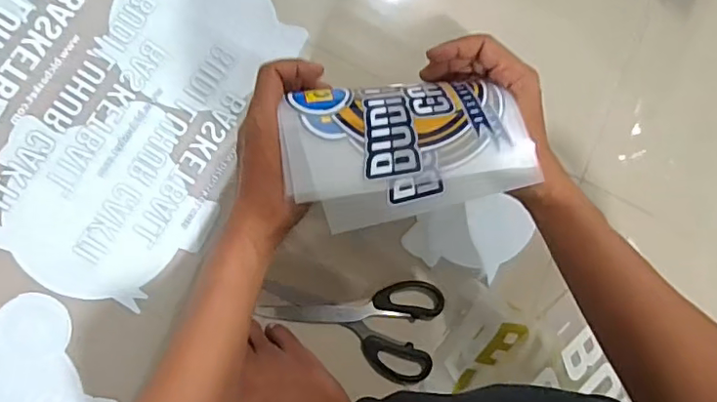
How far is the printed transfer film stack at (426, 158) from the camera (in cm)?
43.7
